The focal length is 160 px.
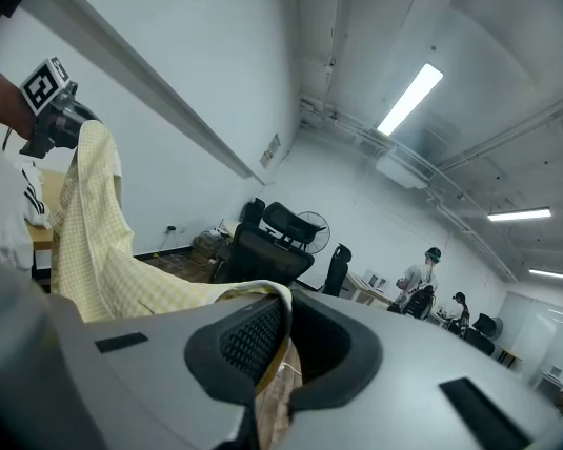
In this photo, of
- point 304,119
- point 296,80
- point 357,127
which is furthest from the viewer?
point 304,119

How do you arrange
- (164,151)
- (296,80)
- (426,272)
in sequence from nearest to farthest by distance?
(164,151), (426,272), (296,80)

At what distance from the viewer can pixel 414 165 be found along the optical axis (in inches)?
84.27

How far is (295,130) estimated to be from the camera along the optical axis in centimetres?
303.8

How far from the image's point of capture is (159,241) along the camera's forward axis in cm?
156.0

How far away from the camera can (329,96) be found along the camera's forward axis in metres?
2.23

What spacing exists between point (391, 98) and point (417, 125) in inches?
29.01

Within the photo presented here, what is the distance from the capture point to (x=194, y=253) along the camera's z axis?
206.6cm

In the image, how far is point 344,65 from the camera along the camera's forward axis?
4.942 feet

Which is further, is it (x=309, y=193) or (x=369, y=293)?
(x=309, y=193)

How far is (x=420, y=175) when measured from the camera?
2194mm

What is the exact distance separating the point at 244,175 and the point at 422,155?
3.44 metres

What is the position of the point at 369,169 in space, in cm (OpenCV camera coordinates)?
(192.9, -119.1, 306.7)

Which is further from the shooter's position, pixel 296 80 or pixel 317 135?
pixel 317 135

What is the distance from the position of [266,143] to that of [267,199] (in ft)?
4.13

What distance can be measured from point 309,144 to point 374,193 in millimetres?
1781

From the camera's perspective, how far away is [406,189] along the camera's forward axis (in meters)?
2.96

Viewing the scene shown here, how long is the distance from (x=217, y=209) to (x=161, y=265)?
1.13 m

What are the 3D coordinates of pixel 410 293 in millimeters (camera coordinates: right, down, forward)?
(1571, 887, 1562)

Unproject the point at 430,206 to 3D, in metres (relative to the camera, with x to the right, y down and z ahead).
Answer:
(3.525, -0.370, 2.886)

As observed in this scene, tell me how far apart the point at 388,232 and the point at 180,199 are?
12.329 feet

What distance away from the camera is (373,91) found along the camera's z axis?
66.05 inches

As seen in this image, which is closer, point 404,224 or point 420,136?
point 420,136
